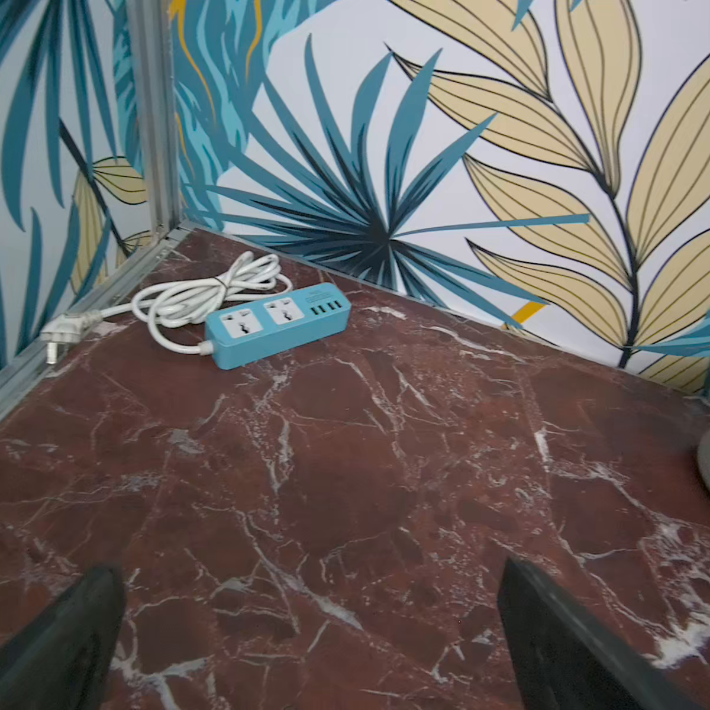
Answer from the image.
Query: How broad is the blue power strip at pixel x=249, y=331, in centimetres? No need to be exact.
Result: 5 cm
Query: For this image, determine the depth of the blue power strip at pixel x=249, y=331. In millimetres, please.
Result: 393 mm
